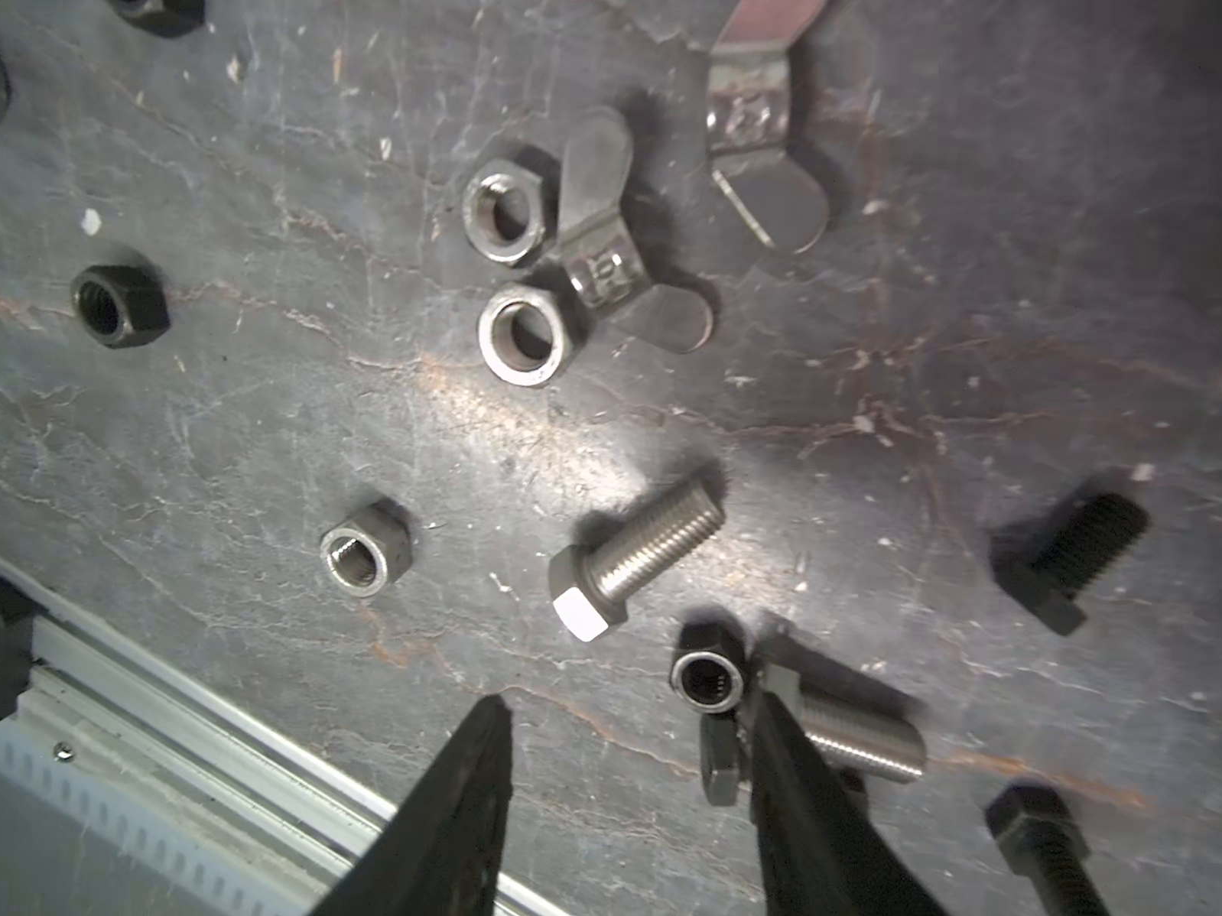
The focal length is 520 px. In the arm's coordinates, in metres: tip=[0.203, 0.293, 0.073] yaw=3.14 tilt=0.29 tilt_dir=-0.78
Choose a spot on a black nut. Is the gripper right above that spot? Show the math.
Black nut: at (116, 291)
Going straight down, the gripper lands at: (670, 562)
Error right in the image ≈ -0.164 m
Error up in the image ≈ 0.073 m
Image right, in the arm's axes = (cos(yaw), sin(yaw)) = (cos(3.14), sin(3.14)) = (-1.000, 0.002)
Image up, in the arm's axes = (-sin(yaw), cos(yaw)) = (-0.002, -1.000)
Move = error right · image right + error up · image up = -0.164 · (-1.000, 0.002) + 0.073 · (-0.002, -1.000) = (0.164, -0.073) m
Target = tip + move = (0.203, 0.293) + (0.164, -0.073) = (0.367, 0.220) m
Distance to move = √(0.164² + (-0.073)²) = 0.180 m
Lined up (within 0.02 m)? 0.180 ≥ 0.02, so no
